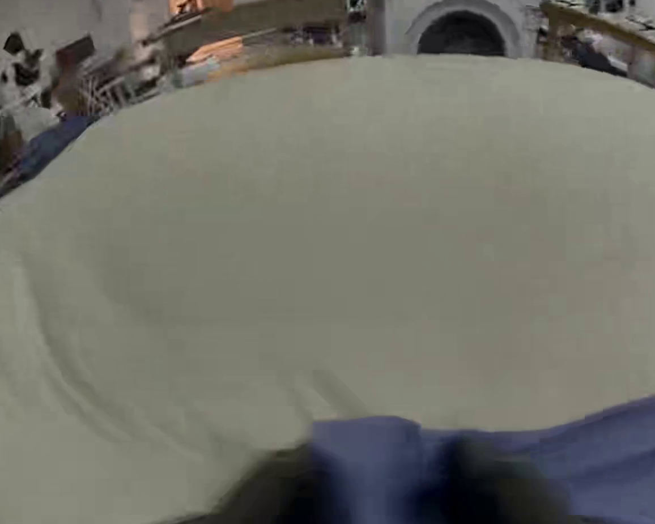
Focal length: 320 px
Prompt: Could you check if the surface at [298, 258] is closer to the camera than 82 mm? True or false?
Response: false

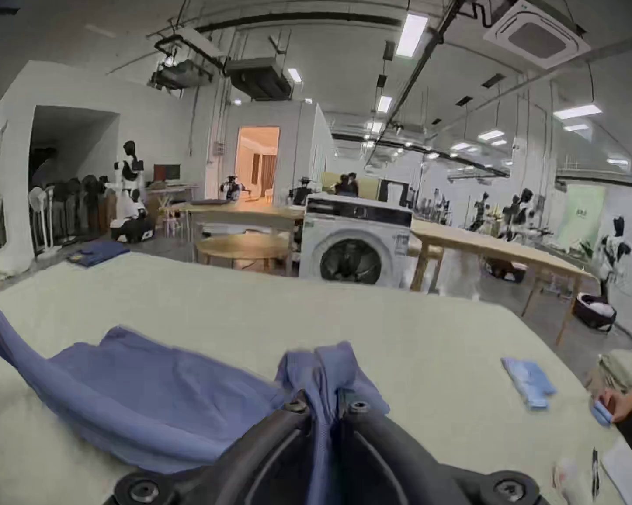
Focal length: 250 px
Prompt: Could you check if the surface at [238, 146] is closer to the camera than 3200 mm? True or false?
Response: false

